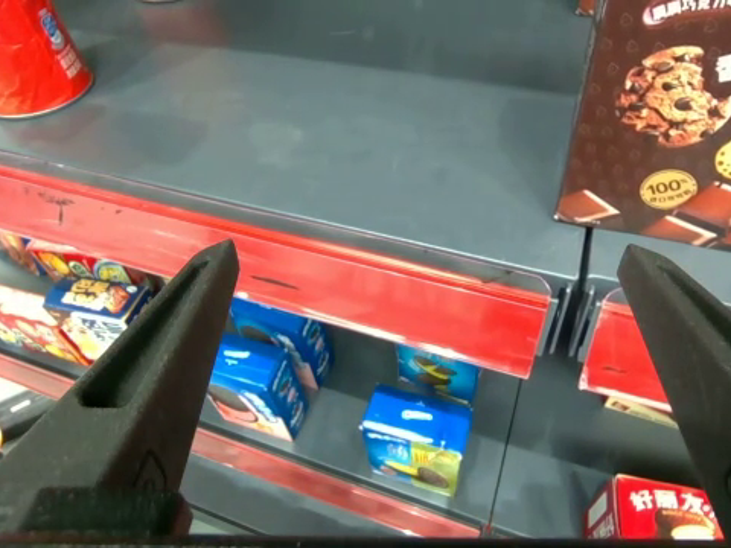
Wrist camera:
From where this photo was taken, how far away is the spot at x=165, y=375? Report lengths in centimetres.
From the viewpoint of this photo, the spot at x=165, y=375 is 8.2 centimetres away.
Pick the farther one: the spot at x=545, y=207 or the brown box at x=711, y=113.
Between the spot at x=545, y=207 and the brown box at x=711, y=113, the more distant from the lens is the spot at x=545, y=207.
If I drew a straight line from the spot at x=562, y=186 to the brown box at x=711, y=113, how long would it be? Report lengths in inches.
The distance of the spot at x=562, y=186 from the brown box at x=711, y=113 is about 2.2 inches.
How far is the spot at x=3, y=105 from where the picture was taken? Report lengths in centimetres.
The z-distance from the camera to the spot at x=3, y=105 is 30.6 centimetres.
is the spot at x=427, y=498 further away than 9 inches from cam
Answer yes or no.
Yes.
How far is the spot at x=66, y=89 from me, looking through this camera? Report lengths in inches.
The spot at x=66, y=89 sits 12.3 inches from the camera.
